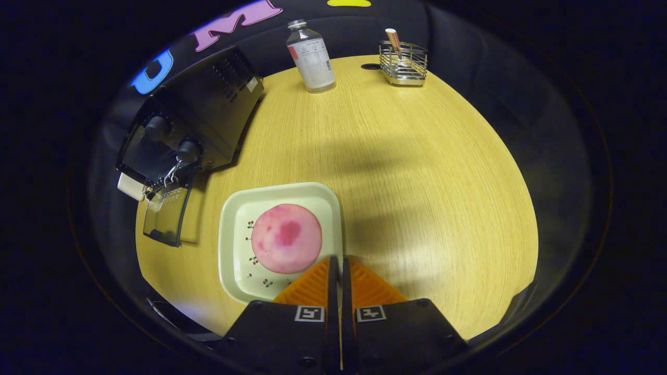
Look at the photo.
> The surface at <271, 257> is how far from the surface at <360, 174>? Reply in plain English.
5.6 inches or so.
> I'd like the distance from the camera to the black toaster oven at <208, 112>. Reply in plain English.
It's 5.8 inches away.
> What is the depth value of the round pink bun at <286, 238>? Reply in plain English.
The round pink bun at <286, 238> sits about 6.5 inches away.
